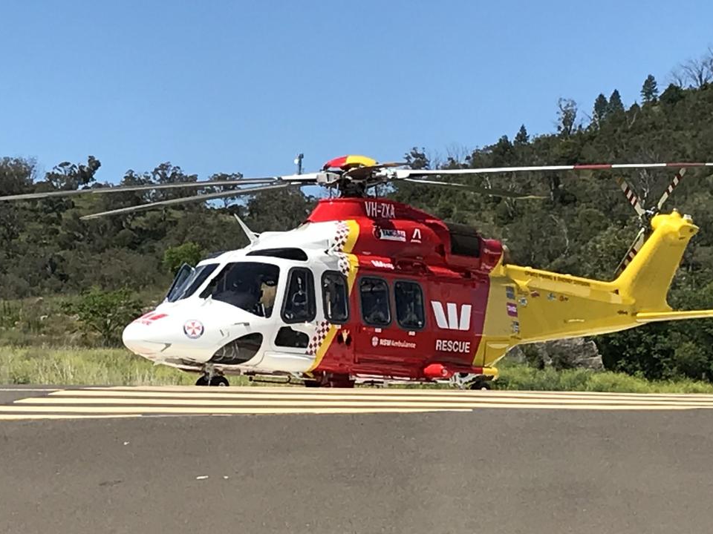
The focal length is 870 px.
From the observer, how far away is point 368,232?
1359cm

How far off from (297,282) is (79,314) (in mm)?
25018

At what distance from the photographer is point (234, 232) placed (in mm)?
57154

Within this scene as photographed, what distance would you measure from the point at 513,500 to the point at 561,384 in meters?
18.9

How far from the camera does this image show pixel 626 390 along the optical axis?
25599 millimetres

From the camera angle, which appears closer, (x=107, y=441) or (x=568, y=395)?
(x=107, y=441)

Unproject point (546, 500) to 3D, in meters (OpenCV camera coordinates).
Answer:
(1.09, 1.34, 4.94)

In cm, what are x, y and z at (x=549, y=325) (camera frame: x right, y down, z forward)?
(351, 106, 1571)

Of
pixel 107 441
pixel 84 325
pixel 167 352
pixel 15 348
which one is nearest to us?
pixel 107 441

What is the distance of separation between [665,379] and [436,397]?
30812 millimetres

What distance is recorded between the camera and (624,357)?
125ft

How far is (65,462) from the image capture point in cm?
541

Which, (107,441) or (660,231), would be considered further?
(660,231)

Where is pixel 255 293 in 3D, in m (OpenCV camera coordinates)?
(-1.47, 0.38, 12.59)

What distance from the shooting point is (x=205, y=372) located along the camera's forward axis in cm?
1258

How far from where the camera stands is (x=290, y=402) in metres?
7.65

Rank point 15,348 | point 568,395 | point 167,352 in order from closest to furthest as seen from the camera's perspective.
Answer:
point 568,395
point 167,352
point 15,348

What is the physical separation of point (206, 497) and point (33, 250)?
57.2 meters

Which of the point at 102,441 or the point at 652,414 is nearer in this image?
the point at 102,441

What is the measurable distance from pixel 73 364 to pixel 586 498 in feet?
42.8

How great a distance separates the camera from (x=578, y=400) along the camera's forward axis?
8906 mm

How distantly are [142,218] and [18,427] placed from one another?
209ft

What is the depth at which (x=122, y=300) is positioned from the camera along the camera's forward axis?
114 ft
